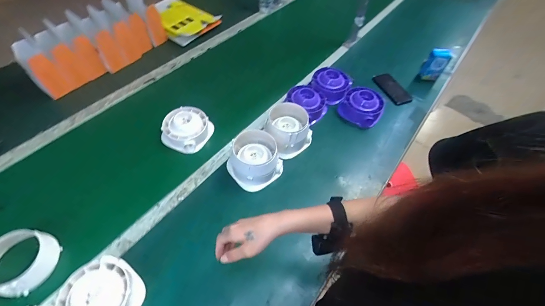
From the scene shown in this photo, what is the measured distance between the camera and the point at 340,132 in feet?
2.81

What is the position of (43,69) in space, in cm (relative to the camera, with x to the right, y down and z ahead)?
(-70.1, -25.6, 79.6)

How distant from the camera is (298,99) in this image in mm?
863

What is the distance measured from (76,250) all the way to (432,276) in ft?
2.69

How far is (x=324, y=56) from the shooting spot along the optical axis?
56.63 inches

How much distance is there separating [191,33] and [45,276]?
3.096 feet

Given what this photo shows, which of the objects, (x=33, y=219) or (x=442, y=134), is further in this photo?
(x=442, y=134)

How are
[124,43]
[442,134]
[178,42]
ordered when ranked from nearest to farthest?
[124,43]
[178,42]
[442,134]

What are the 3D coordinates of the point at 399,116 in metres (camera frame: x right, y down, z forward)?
(0.441, -0.126, 0.907)

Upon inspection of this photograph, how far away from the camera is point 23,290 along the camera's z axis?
1.808ft

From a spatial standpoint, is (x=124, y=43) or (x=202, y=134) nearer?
(x=202, y=134)

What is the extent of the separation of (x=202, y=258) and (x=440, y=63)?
3.600 feet

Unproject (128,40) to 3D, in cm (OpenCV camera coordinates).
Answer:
(-55.1, -43.0, 99.3)

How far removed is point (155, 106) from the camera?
1.20m

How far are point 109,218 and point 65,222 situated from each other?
3.82 inches

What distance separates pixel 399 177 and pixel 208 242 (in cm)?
82.9

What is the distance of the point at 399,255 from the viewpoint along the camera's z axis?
20.8 centimetres

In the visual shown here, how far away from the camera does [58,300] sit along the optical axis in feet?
1.64

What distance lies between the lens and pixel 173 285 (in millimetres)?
614

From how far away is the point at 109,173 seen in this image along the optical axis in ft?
2.39

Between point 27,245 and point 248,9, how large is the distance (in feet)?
4.38

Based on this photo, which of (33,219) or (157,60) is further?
(157,60)

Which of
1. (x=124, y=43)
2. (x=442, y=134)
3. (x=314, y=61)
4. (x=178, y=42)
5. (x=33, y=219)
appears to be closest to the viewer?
(x=33, y=219)
